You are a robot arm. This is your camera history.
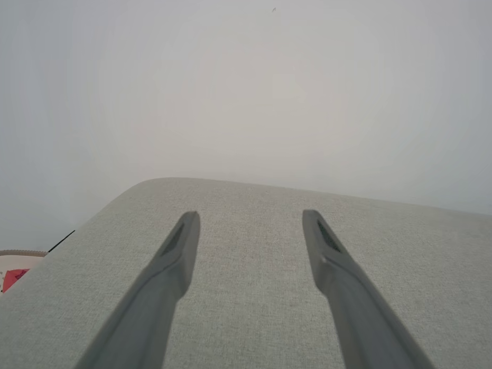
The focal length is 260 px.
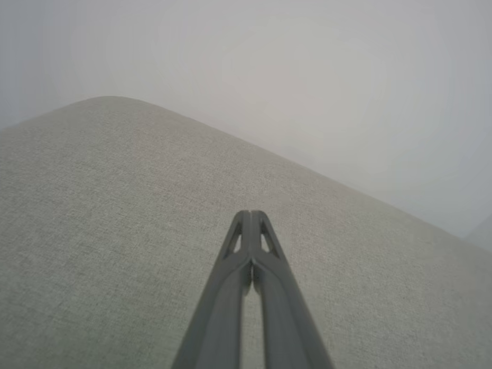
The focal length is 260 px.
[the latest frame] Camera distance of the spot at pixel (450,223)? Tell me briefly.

Roughly 29.5 in.

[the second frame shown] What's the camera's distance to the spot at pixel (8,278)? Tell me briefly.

Roughly 6.6 in from the viewpoint.

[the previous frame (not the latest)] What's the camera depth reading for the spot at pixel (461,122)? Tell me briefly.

The depth is 23.2 in.

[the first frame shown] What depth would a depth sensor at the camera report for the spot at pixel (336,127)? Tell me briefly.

About 24.4 in.

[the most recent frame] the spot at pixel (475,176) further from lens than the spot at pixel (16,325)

Yes

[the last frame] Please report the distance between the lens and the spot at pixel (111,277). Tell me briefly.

I'd estimate 7.4 in.

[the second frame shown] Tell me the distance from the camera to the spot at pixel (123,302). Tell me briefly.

I'd estimate 7.1 in.

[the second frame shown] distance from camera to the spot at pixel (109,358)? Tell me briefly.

Its depth is about 6.2 in.

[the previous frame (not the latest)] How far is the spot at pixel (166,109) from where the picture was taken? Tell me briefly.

The depth is 24.6 in.

